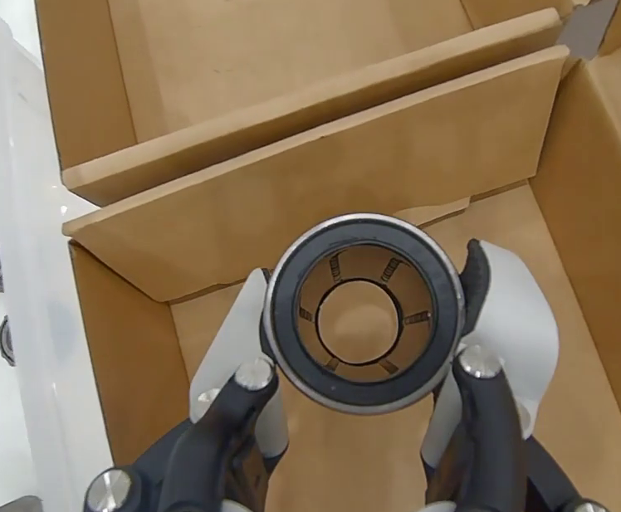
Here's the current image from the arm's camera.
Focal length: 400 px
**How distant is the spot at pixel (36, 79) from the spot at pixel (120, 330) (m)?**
Approximately 0.112 m.

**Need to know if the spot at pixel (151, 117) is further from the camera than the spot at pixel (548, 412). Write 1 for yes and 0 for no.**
1

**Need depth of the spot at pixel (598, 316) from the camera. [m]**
Approximately 0.164 m.

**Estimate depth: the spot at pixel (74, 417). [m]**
Approximately 0.134 m.

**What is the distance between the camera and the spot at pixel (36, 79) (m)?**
Approximately 0.175 m.

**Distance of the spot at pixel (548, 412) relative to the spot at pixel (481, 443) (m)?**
Approximately 0.138 m.

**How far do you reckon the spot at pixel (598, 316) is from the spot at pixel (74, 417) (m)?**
Approximately 0.212 m.

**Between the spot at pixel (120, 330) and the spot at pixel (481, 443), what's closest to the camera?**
The spot at pixel (481, 443).

